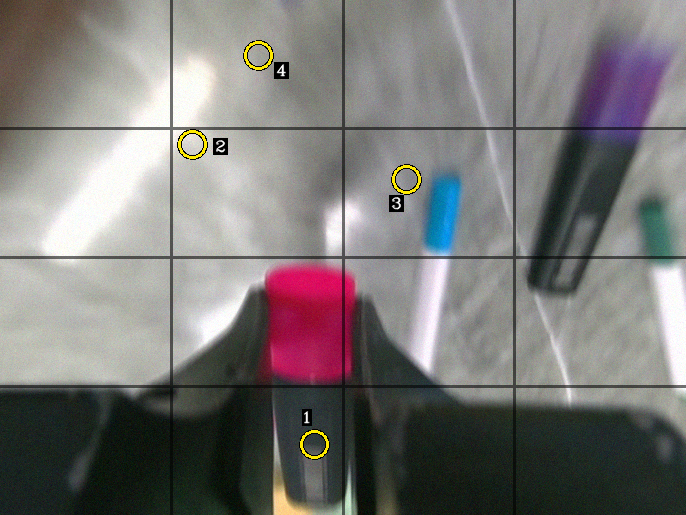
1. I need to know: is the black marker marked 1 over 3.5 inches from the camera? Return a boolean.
True
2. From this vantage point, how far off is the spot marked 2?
7.4 inches.
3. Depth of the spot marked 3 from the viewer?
8.0 inches.
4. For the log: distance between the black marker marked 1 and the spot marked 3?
4.4 inches.
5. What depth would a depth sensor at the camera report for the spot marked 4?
7.0 inches.
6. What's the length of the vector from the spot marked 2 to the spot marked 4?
1.7 inches.
